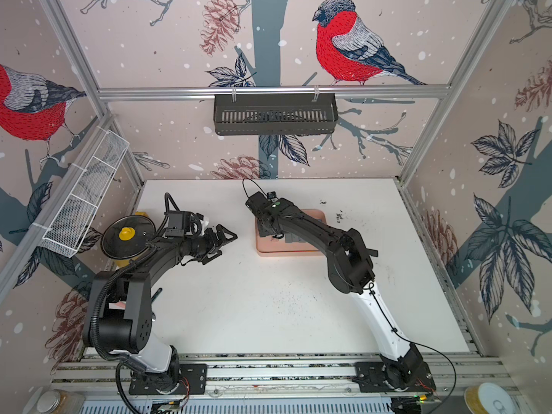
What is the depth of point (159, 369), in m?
0.620
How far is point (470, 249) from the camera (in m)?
0.865
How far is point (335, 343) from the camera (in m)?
0.830
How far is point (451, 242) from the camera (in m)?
0.955
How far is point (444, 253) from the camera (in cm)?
100.3
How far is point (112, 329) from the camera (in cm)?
45.4
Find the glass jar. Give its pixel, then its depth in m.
(64, 403), 0.654 m
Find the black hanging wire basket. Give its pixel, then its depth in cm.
(245, 116), 107.6 cm
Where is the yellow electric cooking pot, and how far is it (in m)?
(125, 238), 0.884 m
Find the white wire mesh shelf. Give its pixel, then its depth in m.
(67, 231), 0.801 m
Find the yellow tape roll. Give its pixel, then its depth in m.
(487, 402), 0.670 m
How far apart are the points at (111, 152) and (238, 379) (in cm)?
91.5
